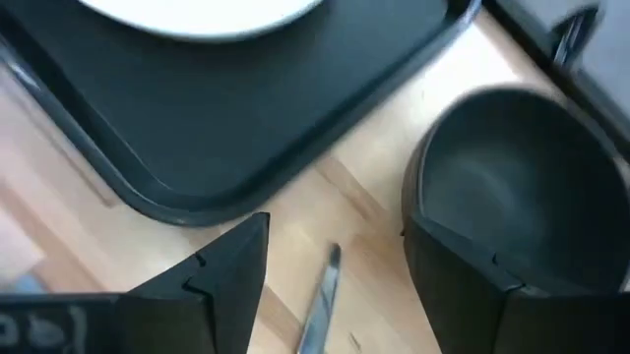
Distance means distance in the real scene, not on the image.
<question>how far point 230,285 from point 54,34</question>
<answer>About 25.5 centimeters.</answer>
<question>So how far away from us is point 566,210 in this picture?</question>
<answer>Estimated at 23.0 centimeters.</answer>
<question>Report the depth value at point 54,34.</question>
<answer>22.2 centimeters from the camera.</answer>
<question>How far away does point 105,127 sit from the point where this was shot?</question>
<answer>Approximately 21.5 centimeters.</answer>
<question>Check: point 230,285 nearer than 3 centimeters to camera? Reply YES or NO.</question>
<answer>NO</answer>
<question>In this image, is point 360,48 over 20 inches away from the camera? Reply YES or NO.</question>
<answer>NO</answer>
